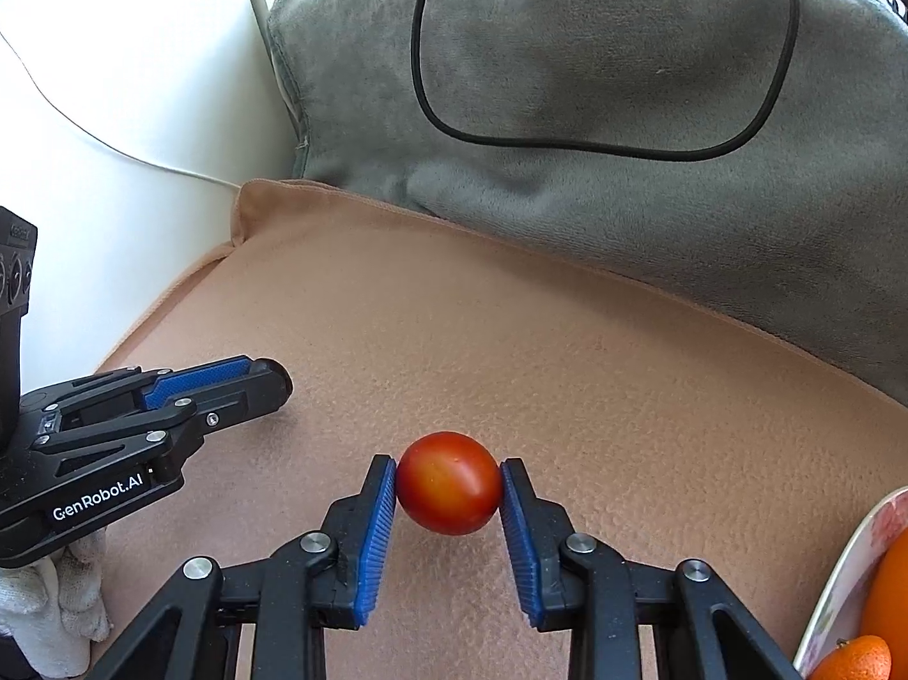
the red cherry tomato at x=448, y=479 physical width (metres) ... 0.03
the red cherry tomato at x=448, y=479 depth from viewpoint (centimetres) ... 11
